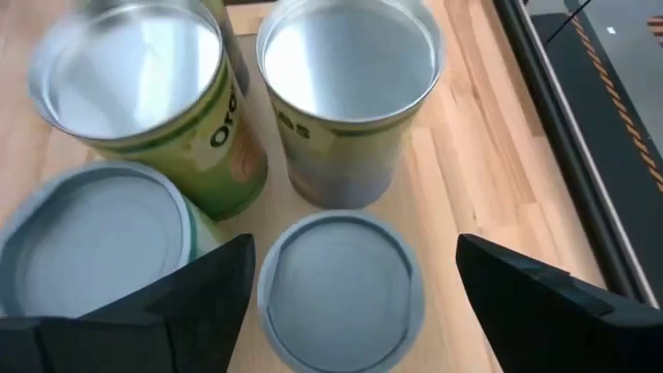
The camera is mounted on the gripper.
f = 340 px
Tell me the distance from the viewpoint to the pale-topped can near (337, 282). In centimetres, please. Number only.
12.5

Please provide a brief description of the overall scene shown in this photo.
The photo looks down on several cylindrical cans standing on a light wooden surface. Some have shiny metal tops, while others have matte grey tops. Two dark gripper fingers extend into view from the lower part of the photo, and a dark floor area with a striped line is visible at the upper right.

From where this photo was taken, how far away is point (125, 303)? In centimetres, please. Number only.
6.2

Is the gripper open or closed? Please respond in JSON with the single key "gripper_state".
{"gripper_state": "open"}

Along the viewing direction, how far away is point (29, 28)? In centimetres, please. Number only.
44.9

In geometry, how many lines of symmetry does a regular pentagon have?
A regular pentagon has five lines of symmetry.

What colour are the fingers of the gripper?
Black

